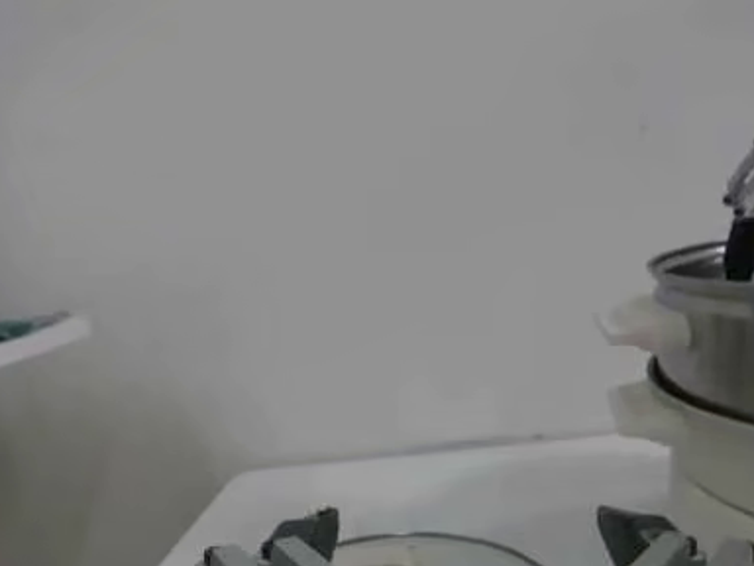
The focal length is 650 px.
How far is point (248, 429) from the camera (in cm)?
76.0
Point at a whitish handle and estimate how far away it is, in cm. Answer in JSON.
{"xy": [646, 421], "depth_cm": 40.2}
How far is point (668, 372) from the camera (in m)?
0.41
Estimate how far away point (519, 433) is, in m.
0.74
